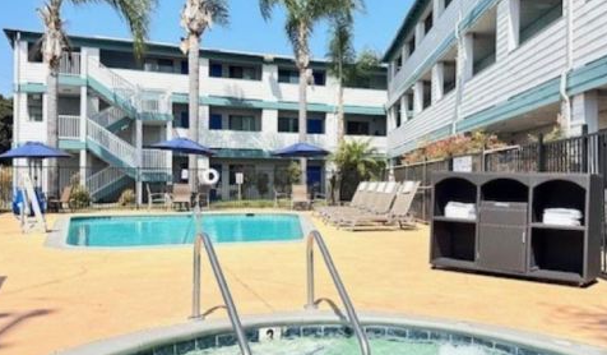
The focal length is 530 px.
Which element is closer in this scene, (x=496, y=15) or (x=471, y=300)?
(x=471, y=300)

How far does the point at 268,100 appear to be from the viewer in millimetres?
31834

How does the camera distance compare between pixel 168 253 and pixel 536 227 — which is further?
pixel 168 253

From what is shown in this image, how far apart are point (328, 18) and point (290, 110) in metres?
7.71

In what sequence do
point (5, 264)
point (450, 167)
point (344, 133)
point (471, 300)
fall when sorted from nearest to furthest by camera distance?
point (471, 300) < point (5, 264) < point (450, 167) < point (344, 133)

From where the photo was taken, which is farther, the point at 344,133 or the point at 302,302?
the point at 344,133

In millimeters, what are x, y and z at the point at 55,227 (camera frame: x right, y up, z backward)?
(-6495, -1324, -14209)

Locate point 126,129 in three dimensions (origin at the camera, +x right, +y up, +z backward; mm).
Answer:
(-9204, 2496, -28134)

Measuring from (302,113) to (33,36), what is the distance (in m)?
14.0

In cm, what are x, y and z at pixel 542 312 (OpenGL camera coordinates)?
(249, -140, -538)

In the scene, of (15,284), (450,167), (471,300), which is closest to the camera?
(471,300)

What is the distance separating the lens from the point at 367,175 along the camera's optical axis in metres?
25.7

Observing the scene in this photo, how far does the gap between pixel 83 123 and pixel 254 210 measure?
884 cm

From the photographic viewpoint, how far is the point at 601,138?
6.89 metres

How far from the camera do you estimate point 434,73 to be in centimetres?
2138

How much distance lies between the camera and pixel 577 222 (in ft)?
21.7

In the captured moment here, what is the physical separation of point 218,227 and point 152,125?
45.6 feet

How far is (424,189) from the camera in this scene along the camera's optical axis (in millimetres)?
15762

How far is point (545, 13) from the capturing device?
15.5 m

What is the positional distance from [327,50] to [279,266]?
77.4ft

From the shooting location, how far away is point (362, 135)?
3471 centimetres

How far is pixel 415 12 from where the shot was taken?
81.8 ft

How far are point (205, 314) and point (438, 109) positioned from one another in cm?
1693
